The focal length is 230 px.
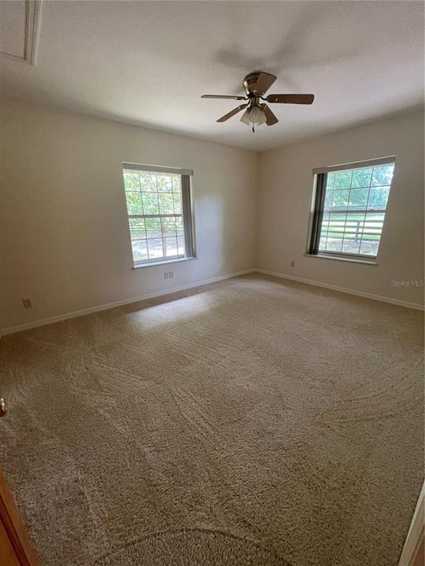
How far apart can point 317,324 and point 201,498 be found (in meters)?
2.20

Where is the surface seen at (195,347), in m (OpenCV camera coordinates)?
(-0.17, 0.67, 2.36)

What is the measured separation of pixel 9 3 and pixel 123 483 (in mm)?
2672

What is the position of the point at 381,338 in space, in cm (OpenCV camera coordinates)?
(181, 59, 246)

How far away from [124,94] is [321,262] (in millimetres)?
3652

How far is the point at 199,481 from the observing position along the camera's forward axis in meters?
1.19

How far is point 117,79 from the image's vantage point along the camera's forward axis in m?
2.00

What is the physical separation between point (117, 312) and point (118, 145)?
7.34ft

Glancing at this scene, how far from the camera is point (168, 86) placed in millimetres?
2125

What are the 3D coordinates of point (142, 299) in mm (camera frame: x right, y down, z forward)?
(-1124, 270, 3672)

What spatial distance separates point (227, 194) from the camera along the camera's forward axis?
4.35 m

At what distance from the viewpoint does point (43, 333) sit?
2.68 m

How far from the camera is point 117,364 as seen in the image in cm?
212

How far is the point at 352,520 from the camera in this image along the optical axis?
1.03 meters

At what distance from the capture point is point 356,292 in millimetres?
3719

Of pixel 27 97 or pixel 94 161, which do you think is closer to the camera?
pixel 27 97

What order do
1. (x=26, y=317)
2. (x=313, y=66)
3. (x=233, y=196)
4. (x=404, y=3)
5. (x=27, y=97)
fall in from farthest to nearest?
(x=233, y=196) > (x=26, y=317) > (x=27, y=97) > (x=313, y=66) > (x=404, y=3)

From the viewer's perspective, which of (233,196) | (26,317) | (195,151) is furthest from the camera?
(233,196)

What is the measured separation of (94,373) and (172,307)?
1506mm

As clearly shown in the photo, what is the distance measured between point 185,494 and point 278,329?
72.7 inches

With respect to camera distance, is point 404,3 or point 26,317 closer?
point 404,3

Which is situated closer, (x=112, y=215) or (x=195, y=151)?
(x=112, y=215)

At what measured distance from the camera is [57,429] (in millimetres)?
1486
